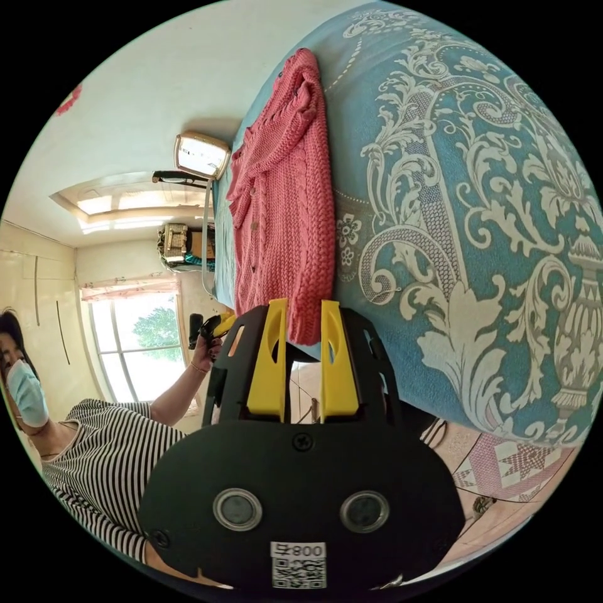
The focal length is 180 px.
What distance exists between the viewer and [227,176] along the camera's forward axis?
756mm

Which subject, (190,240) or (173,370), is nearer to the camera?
(190,240)

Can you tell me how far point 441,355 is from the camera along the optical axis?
96mm

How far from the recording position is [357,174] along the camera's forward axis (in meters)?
0.145

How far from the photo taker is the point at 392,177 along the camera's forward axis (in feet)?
0.379

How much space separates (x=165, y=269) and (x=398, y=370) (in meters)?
3.261

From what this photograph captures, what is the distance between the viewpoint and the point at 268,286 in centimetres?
27.2

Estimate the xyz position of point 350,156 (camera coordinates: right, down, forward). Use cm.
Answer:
(5.1, -16.3, 14.7)

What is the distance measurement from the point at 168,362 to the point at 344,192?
3.859m

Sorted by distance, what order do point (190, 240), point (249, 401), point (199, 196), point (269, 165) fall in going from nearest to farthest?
1. point (249, 401)
2. point (269, 165)
3. point (199, 196)
4. point (190, 240)

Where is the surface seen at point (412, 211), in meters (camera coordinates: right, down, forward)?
(0.082, -0.071, 0.107)

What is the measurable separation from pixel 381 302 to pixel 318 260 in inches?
2.94

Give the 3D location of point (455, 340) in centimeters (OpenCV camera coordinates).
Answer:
(9.9, 2.2, 8.8)

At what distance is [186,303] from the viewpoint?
2.639 meters

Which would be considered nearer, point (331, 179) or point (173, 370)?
point (331, 179)

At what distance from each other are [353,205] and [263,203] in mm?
220

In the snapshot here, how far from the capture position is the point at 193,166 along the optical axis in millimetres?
767

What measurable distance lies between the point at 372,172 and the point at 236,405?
0.658ft

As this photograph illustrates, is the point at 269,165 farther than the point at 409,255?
Yes

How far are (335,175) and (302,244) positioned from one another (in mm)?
94

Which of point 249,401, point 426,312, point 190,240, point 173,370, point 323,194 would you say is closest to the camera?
point 249,401

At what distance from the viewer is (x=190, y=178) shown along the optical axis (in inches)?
37.32

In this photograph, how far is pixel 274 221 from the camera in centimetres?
28.1
